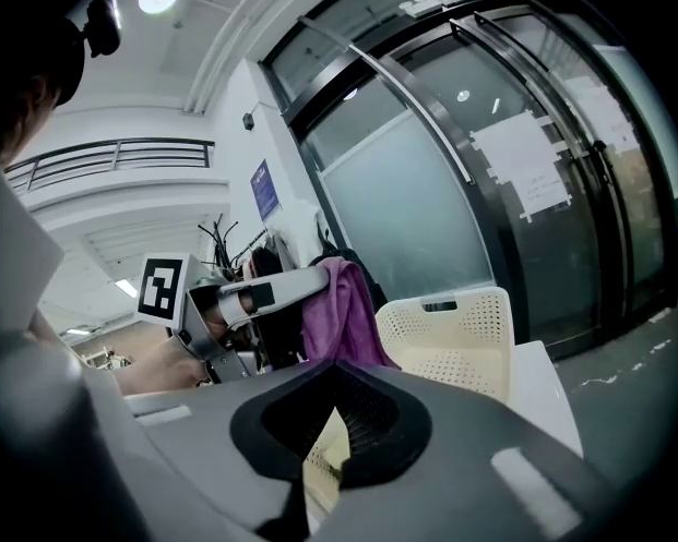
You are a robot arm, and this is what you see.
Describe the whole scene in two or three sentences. This is an indoor space with white walls, a railing on an upper level and large dark-framed glass doors with paper taped to them. In the middle, a gripper-like device with a black-and-white square marker is holding a purple cloth next to a cream-colored perforated basket. Clothes appear to be hanging in the background.
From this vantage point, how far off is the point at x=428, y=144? The distance between the lens and the point at x=428, y=144 is 0.835m.
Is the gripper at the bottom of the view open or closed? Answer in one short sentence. The gripper's fingertips look closed or nearly closed.
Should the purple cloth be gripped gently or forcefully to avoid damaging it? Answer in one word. Gently
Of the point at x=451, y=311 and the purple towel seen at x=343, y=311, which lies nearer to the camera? Comparing how far the point at x=451, y=311 and the purple towel seen at x=343, y=311 are from the camera, the nearer is the purple towel seen at x=343, y=311.
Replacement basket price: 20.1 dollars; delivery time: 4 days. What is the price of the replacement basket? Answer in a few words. 20.1 dollars
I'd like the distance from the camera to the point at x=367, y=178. The image puts the point at x=367, y=178 at a depth of 1.122m.
